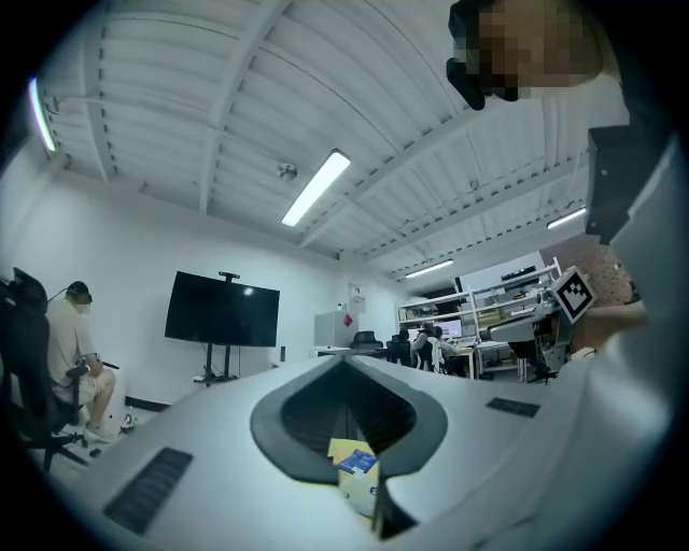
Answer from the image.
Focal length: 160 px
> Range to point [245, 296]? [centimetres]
245.8 cm
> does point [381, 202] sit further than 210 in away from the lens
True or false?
false
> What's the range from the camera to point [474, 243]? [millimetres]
4903 mm
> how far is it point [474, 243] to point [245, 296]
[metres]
6.878 m
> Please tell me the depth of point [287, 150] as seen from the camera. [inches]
83.3 in
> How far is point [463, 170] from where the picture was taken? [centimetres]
234.1 cm
